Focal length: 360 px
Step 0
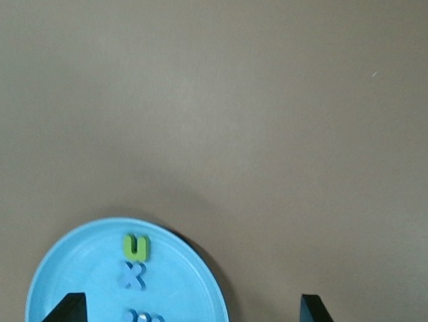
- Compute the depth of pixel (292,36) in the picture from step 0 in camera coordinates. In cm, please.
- Approx. 32.9 cm.
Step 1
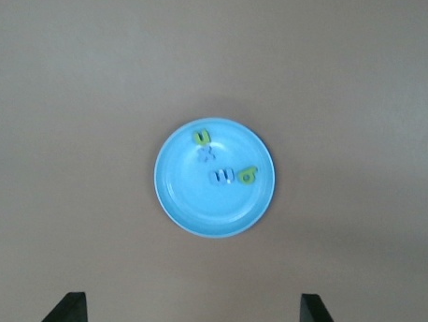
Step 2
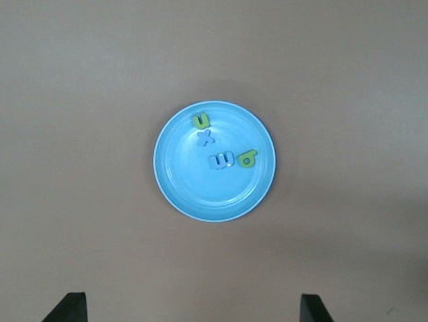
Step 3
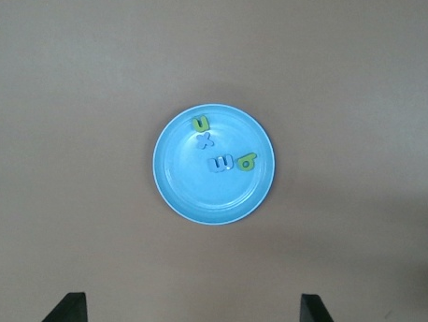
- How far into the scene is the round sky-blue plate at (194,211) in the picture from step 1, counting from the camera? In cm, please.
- Approx. 62.6 cm.
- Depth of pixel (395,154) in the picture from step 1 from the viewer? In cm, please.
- Approx. 59.9 cm.
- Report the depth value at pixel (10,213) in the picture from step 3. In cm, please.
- Approx. 63.9 cm.
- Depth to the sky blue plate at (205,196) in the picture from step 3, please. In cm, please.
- Approx. 61.9 cm.
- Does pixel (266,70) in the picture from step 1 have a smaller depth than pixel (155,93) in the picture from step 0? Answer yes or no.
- No.
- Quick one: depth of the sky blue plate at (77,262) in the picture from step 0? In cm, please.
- Approx. 34.7 cm.
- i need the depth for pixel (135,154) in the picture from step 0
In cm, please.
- Approx. 35.4 cm.
